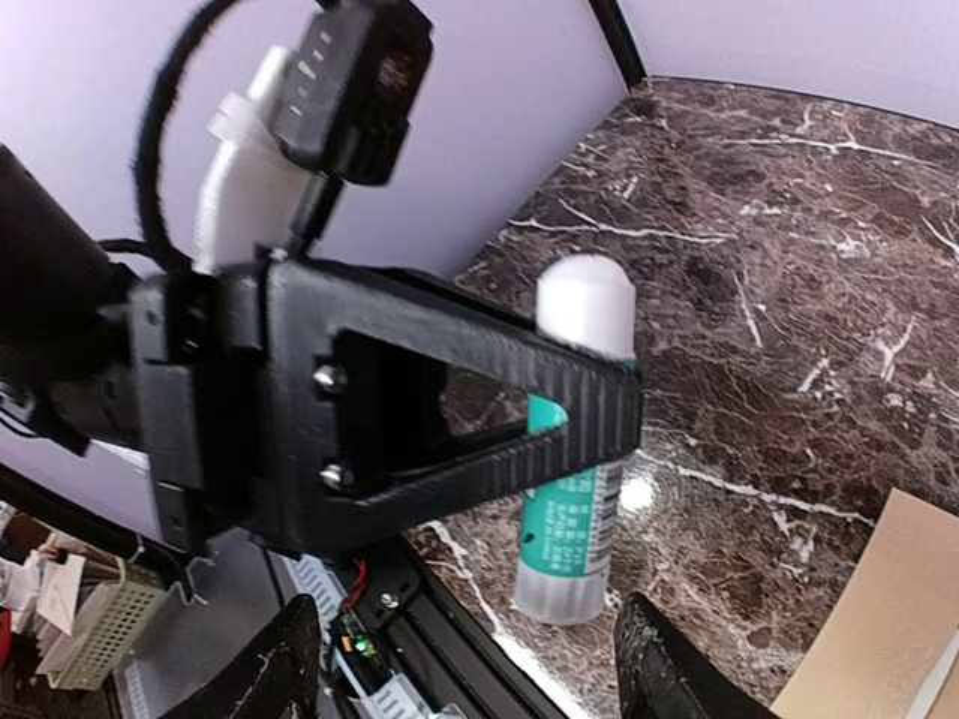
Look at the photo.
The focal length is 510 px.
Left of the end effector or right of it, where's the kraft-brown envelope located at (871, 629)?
With the gripper as reference, the kraft-brown envelope located at (871, 629) sits to the right.

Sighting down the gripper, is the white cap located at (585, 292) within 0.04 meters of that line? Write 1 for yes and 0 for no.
0

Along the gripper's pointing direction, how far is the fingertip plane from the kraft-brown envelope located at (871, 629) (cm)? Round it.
The gripper's remaining advance to be level with the kraft-brown envelope located at (871, 629) is 7 centimeters.

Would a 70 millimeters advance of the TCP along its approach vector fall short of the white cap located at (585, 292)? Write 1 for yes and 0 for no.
0

